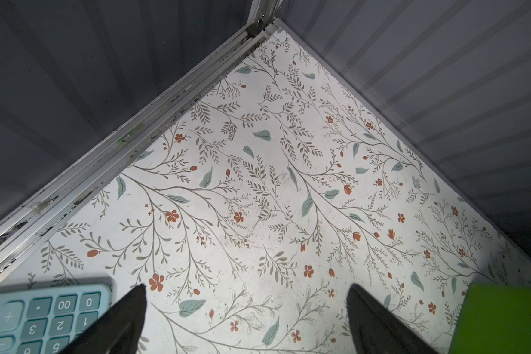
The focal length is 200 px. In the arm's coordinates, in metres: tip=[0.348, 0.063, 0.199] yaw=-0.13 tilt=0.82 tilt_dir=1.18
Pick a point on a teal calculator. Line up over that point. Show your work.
Teal calculator: pixel (15, 326)
Going straight down, the gripper lands at: (205, 268)
Offset right in the image ≈ -0.177 m
Offset up in the image ≈ -0.042 m
Image right, in the arm's axes = (cos(yaw), sin(yaw)) = (cos(-0.13), sin(-0.13)) = (0.992, -0.130)
Image up, in the arm's axes = (-sin(yaw), cos(yaw)) = (0.130, 0.992)
Move = offset right × image right + offset up × image up = -0.177 × (0.992, -0.130) + (-0.042) × (0.130, 0.992) = (-0.181, -0.019) m
Goal = tip + move = (0.348, 0.063) + (-0.181, -0.019) = (0.167, 0.044) m
Length of the move = √((-0.181)² + (-0.019)²) = 0.182 m
Lined up to begin with (within 0.02 m)? 0.182 ≥ 0.02, so no
